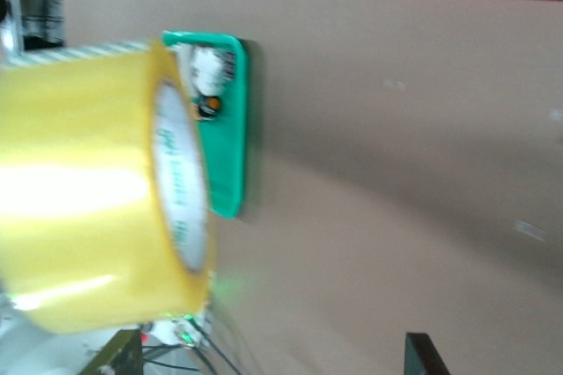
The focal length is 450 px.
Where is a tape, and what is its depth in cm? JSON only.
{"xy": [88, 194], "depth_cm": 14.8}
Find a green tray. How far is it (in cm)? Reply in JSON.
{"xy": [224, 134], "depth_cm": 83.8}
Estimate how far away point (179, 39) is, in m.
0.862
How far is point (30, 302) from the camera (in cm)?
15.5
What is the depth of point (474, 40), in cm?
50.8
